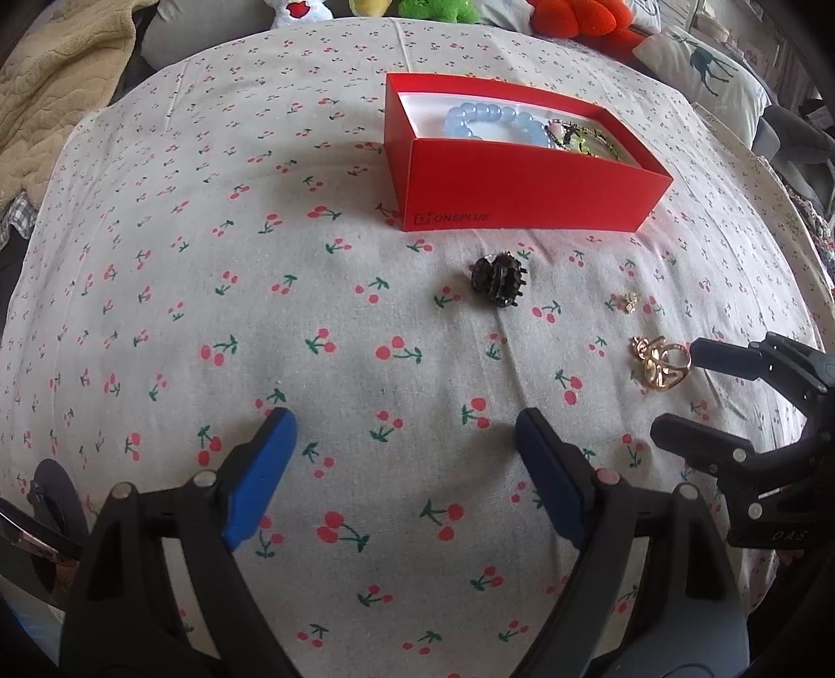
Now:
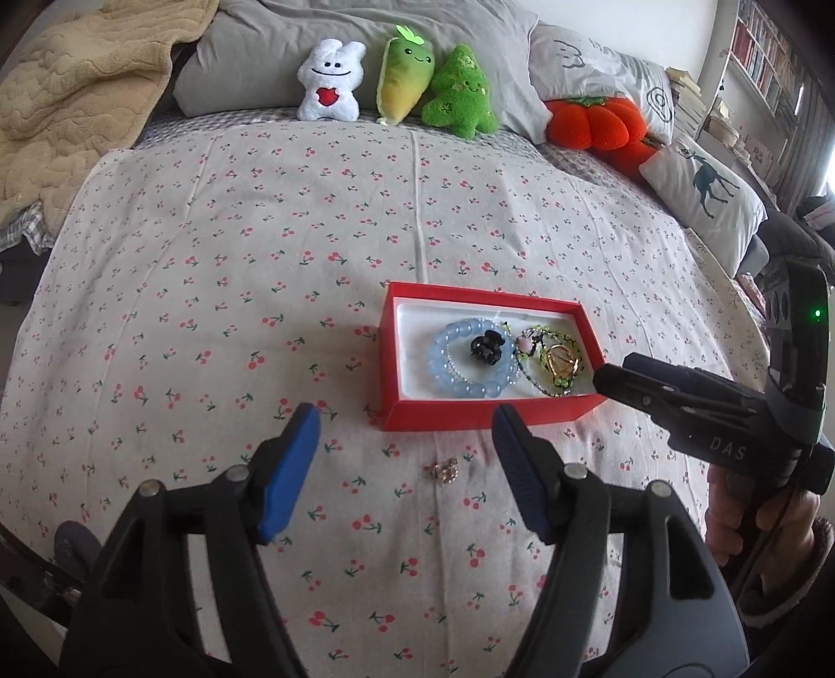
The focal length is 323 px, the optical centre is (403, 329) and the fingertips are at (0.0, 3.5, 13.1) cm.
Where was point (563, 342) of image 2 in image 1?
[597, 139]
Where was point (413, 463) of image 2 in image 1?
[452, 260]
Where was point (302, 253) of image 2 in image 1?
[290, 105]
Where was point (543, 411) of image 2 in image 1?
[600, 189]
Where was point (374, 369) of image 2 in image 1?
[384, 171]
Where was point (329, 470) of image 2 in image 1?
[333, 273]
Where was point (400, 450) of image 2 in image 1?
[431, 245]
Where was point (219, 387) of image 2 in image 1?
[195, 226]
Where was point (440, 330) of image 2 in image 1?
[456, 107]
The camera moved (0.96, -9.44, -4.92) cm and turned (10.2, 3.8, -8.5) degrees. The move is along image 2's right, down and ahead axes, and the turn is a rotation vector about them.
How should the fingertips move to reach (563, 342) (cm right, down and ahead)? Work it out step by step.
Same point in image 1: (597, 139)
Lens distortion: too large to triangulate
Estimated depth ≈ 25.2 cm
Right of the camera ≈ 13.7 cm
Down from the camera ≈ 1.2 cm
From the fingertips = (right, down, depth) − fingertips = (13.7, 1.2, 25.2) − (0.0, 3.5, 13.1) = (13.7, -2.3, 12.1) cm
If I closed now, would that point be between the fingertips? no
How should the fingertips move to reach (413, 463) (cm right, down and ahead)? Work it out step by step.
Same point in image 1: (452, 260)
Lens distortion: too large to triangulate
Estimated depth ≈ 20.6 cm
Right of the camera ≈ 0.6 cm
Down from the camera ≈ 9.2 cm
From the fingertips = (right, down, depth) − fingertips = (0.6, 9.2, 20.6) − (0.0, 3.5, 13.1) = (0.6, 5.7, 7.5) cm
If I closed now, would that point be between the fingertips? no
